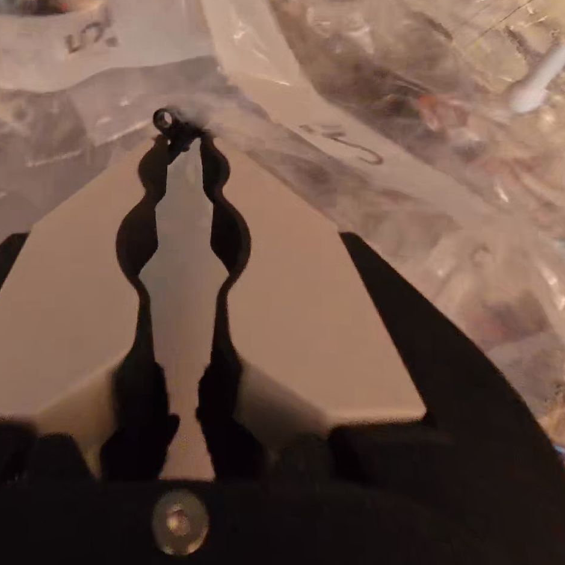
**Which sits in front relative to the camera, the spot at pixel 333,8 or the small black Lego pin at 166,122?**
The closer one is the small black Lego pin at 166,122.

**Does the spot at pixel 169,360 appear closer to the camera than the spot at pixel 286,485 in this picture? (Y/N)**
N

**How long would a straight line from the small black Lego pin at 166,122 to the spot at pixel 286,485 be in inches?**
About 4.4 inches.

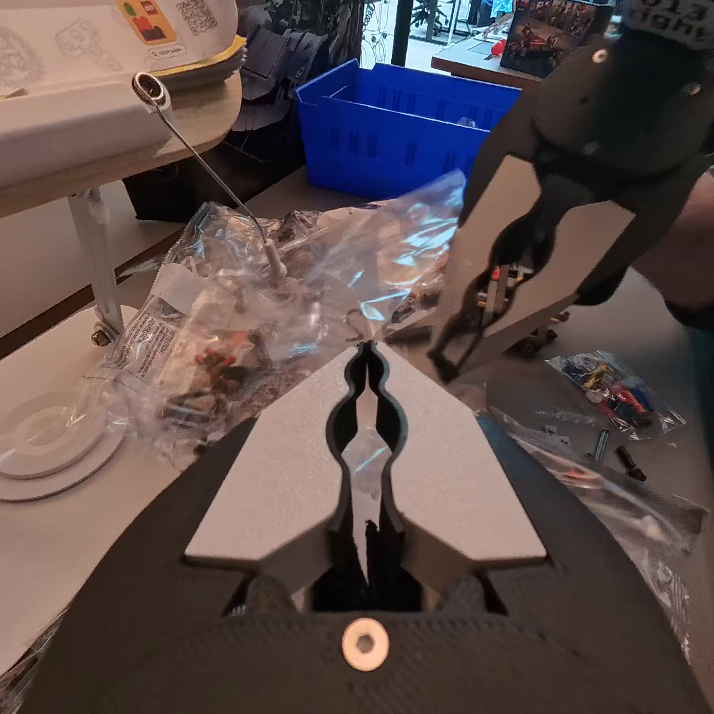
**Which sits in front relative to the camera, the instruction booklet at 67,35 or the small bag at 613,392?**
The closer one is the instruction booklet.

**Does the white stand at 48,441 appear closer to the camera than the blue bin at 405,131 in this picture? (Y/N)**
Y

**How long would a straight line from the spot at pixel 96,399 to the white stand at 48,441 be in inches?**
About 1.3 inches.

